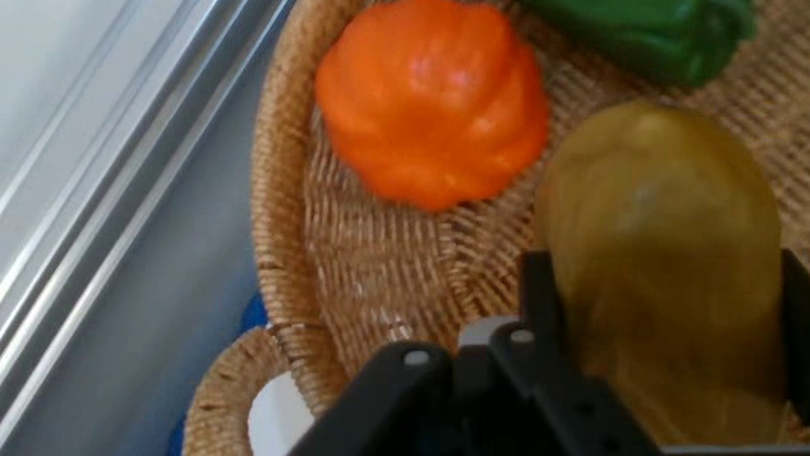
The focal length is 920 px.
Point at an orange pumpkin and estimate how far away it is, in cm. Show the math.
Pixel: (432, 95)
Edge pixels: (327, 131), (539, 71)
Apparent size = sqrt((539 - 327)**2 + (131 - 71)**2) = 220 px
Real size ~ 7.9 cm
Distance from the camera = focal length * real size / apparent size = 920 * 7.9 / 220 = 33.0 cm
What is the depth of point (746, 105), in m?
0.340
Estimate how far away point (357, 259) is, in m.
0.346
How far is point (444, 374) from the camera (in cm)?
13.3
